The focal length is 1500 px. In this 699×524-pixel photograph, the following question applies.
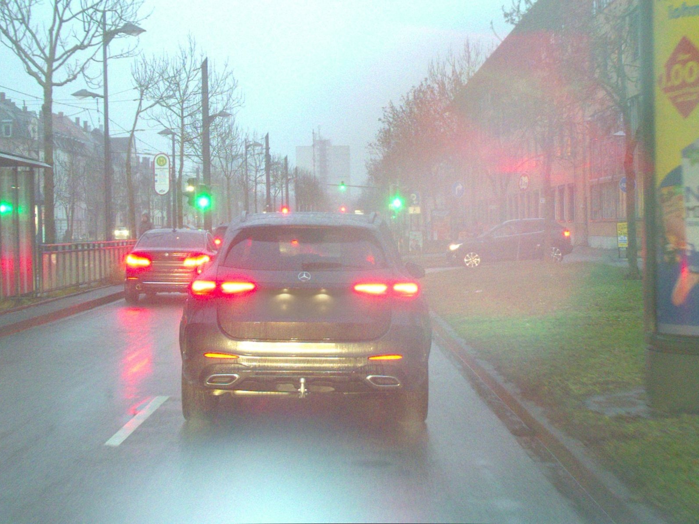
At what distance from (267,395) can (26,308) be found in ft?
48.2

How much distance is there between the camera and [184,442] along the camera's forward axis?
407 inches

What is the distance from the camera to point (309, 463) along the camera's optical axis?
10.2m

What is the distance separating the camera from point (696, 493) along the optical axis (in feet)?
24.8

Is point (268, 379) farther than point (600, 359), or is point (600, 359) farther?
point (600, 359)

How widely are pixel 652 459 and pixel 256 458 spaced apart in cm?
286

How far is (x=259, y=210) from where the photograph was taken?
405 inches

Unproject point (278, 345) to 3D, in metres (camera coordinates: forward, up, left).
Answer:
(10.31, -0.57, 0.49)

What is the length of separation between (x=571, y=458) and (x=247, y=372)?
2.33 m

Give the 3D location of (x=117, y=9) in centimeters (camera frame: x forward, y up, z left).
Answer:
(3009, 504, 466)

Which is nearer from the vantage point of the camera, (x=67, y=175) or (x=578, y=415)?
(x=578, y=415)

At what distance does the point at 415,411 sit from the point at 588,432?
1184mm

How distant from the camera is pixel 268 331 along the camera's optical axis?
10.3 metres

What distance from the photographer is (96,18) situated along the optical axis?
95.7 feet

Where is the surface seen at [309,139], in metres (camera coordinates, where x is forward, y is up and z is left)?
(10.31, 0.84, 0.27)

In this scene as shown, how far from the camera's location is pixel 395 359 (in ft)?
33.5

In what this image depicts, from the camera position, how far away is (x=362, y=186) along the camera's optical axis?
33.8 feet

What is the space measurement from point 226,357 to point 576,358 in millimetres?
5760

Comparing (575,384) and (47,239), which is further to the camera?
(47,239)

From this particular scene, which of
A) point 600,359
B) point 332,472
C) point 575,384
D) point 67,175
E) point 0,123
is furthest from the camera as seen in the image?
point 0,123

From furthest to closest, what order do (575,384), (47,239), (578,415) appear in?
(47,239), (575,384), (578,415)

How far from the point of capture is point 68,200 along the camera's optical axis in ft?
99.9

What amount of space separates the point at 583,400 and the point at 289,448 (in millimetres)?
2987
